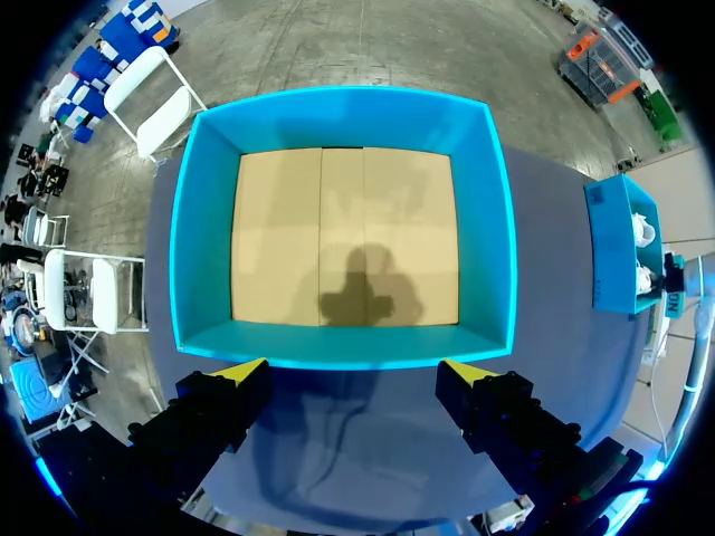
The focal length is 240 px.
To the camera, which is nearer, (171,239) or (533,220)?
(171,239)

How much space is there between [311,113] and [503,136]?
1679 mm

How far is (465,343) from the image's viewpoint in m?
0.240

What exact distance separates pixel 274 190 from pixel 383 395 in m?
0.371

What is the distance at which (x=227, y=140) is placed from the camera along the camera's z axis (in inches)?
11.12

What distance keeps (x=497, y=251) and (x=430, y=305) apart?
138 millimetres

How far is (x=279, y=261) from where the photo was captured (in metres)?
0.339

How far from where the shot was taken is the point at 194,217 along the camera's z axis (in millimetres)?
240

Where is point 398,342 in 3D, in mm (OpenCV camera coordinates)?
(49, 79, 261)

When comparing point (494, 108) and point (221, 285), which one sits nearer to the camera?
point (221, 285)

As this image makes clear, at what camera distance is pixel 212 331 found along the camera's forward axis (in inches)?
10.43

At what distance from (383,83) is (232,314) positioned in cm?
169.9

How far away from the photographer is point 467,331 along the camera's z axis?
290 millimetres

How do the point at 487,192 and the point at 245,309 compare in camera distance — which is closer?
the point at 487,192

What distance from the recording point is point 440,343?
0.247m

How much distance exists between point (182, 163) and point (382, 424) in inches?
19.24

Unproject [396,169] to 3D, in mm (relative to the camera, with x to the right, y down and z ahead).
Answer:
(63, -163, 339)

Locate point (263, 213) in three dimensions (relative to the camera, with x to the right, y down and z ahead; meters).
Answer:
(-0.144, -0.093, 0.339)

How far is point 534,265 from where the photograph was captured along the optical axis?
1.133ft

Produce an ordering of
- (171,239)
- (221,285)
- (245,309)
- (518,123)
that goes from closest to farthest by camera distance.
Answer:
(171,239) < (221,285) < (245,309) < (518,123)

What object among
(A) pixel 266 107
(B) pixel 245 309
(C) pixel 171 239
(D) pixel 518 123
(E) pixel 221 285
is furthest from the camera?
(D) pixel 518 123

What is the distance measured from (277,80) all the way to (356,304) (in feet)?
5.939

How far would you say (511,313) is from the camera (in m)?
0.205
